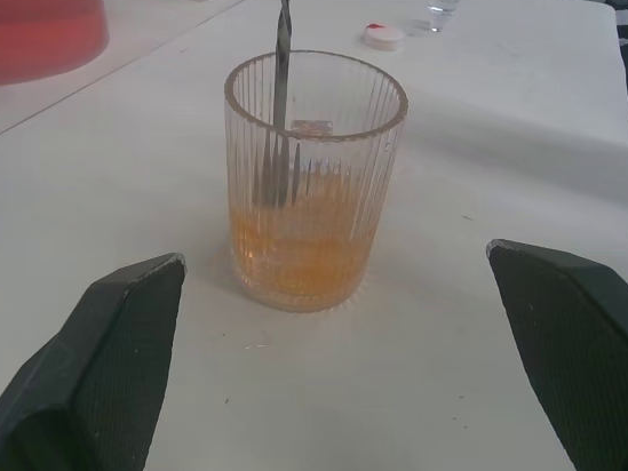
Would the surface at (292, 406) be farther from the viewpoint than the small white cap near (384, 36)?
no
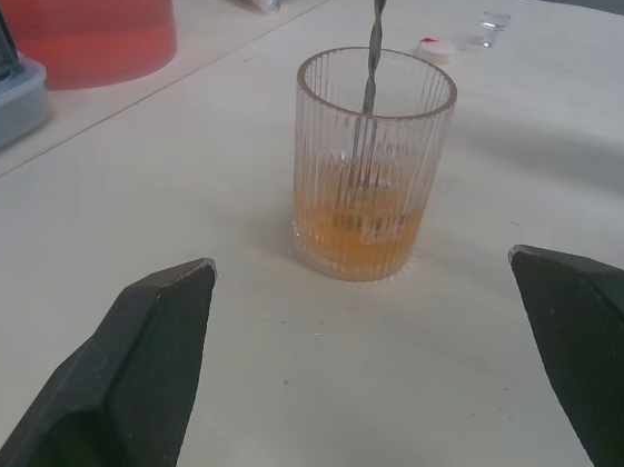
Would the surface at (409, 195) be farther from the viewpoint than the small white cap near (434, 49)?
no
